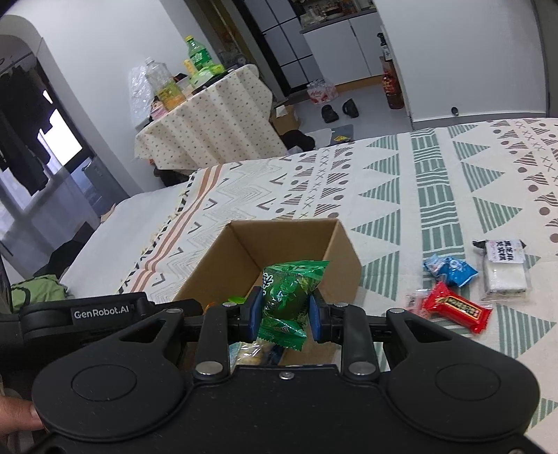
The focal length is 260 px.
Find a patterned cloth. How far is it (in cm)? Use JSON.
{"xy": [436, 195], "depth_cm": 33.6}
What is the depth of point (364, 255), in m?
0.323
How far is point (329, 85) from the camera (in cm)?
222.2
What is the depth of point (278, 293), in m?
0.129
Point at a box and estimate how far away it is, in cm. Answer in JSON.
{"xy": [289, 244], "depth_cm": 29.7}
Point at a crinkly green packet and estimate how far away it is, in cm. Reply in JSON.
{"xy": [288, 297], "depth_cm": 12.7}
